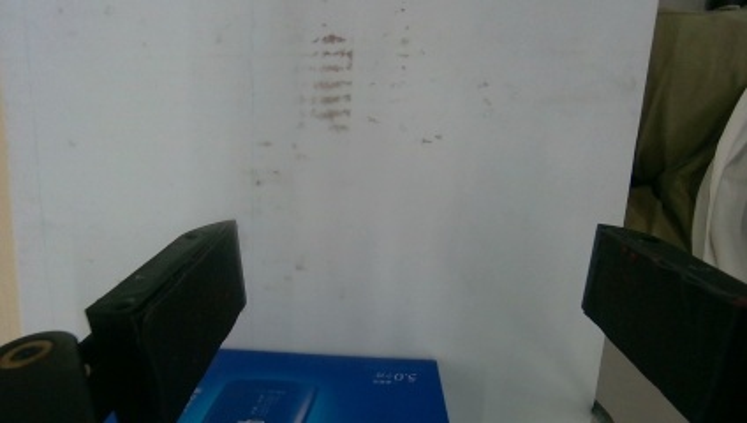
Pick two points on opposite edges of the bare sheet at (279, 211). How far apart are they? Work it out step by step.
True size ≈ 50.1 cm
Opposite edges: (14, 211), (622, 211)
Size in the image = 622 - 14 = 608 px
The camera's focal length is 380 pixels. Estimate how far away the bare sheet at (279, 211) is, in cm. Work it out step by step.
Depth = focal length × true size / size in the image = 380 × 50.1 / 608 = 31.3 cm
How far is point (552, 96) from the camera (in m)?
0.292
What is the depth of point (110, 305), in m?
0.060
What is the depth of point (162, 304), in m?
0.065
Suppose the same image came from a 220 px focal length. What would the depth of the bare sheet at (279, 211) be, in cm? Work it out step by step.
Depth = focal length × true size / size in the image = 220 × 50.1 / 608 = 18.1 cm
